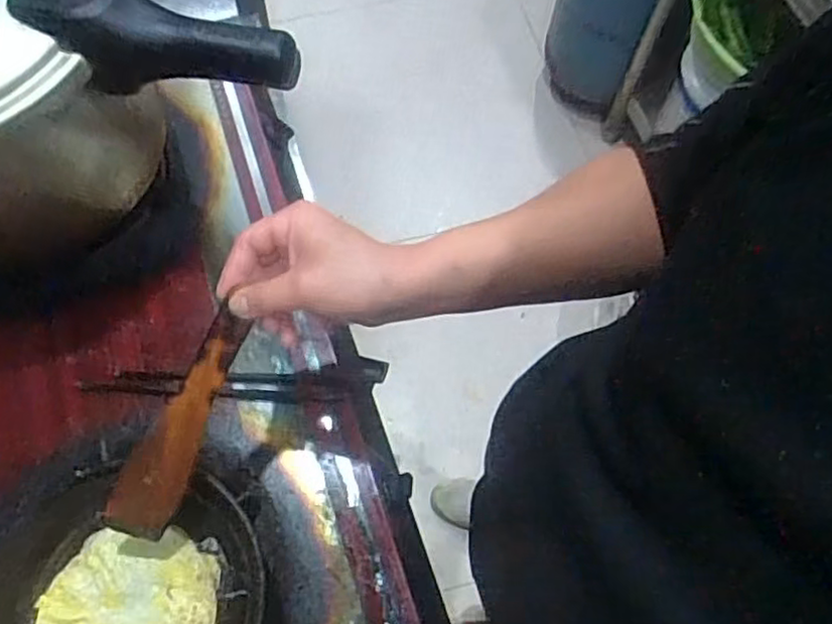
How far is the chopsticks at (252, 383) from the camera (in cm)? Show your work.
Opposite edges: (81, 390), (388, 373)
Actual span ≈ 29.0 cm
Span in pixels = √((388 - 81)² + (390 - 373)²) = 307 px
Focal length ≈ 680 px
Distance = focal length × actual span / span in pixels = 680 × 29.0 / 307 = 64.2 cm
